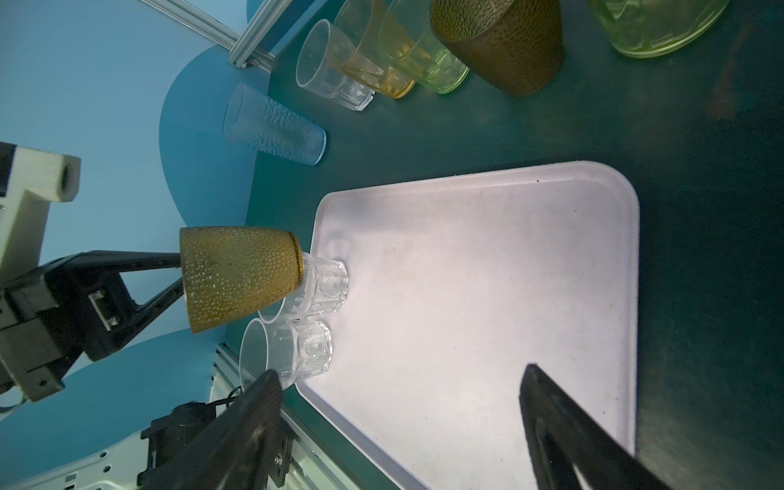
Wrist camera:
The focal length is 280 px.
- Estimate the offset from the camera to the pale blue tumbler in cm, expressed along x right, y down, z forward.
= [-18.8, -13.5, 39.7]
